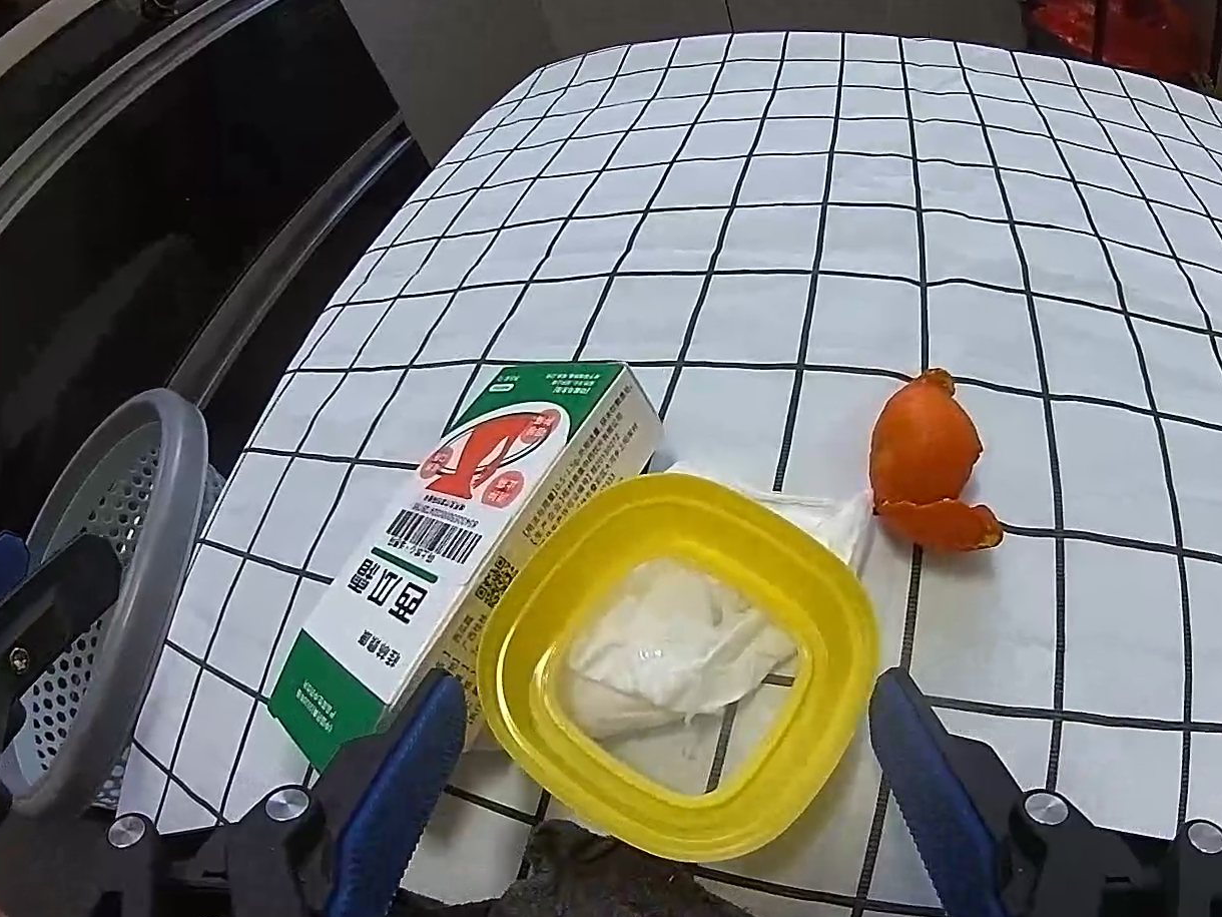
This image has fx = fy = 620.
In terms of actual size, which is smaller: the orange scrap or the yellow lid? The orange scrap
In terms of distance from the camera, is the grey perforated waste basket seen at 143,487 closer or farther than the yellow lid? Farther
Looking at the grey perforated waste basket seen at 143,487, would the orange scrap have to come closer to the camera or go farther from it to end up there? Farther
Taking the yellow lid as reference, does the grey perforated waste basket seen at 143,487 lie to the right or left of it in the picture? Left
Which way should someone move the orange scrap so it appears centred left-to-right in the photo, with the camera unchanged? Left
